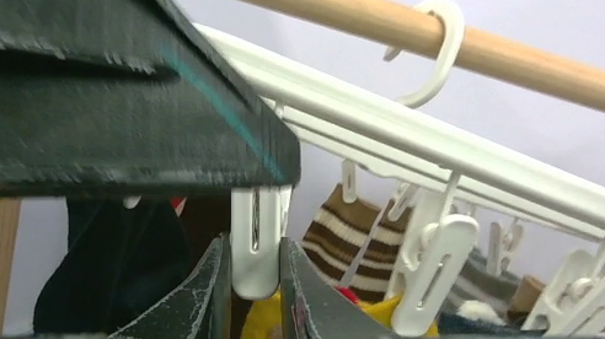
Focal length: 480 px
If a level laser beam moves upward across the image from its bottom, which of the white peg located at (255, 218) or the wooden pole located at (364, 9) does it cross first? the white peg
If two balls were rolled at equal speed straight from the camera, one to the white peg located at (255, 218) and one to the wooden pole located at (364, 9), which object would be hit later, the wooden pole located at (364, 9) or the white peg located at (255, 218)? the wooden pole
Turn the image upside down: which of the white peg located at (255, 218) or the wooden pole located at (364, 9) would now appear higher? the white peg
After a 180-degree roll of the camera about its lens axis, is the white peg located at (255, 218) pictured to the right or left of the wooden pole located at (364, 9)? right
